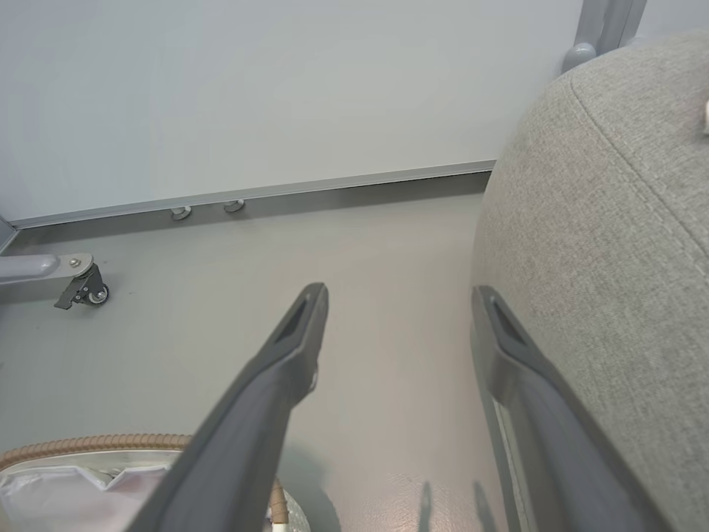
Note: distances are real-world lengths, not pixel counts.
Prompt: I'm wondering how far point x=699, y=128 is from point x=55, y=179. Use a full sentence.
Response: The 3D distance between point x=55, y=179 and point x=699, y=128 comes to 77.6 cm.

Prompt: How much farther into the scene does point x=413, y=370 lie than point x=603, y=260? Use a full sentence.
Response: The depth of point x=413, y=370 minus the depth of point x=603, y=260 comes out to 29.3 cm.

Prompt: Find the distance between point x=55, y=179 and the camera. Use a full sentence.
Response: Point x=55, y=179 sits 60.0 cm from the camera.

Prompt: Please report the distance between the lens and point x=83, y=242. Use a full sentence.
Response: The scene depth at point x=83, y=242 is 72.5 cm.

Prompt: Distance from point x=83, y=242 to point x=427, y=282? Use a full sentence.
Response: As the crow flies, point x=427, y=282 to point x=83, y=242 is 66.0 cm.

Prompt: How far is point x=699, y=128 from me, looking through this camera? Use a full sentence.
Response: Measured from the camera, point x=699, y=128 is 13.2 cm away.

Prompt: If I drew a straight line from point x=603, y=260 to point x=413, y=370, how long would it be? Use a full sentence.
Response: Going straight from point x=603, y=260 to point x=413, y=370 covers 32.2 cm.

